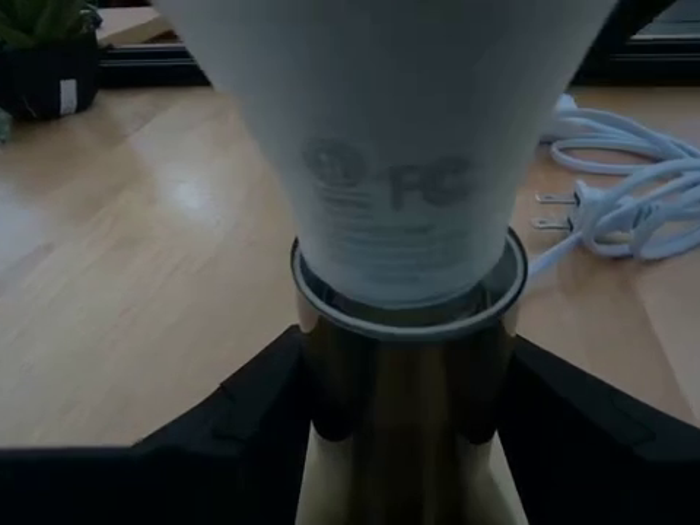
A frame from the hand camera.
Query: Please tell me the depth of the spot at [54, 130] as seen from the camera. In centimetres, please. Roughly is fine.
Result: 36 cm
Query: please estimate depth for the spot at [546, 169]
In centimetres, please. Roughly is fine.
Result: 26 cm
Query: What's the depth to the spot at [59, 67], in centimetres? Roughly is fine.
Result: 36 cm
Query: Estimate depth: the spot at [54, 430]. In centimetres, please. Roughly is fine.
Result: 14 cm
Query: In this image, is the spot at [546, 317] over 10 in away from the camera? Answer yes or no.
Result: no
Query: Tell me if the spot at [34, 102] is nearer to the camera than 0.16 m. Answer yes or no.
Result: no
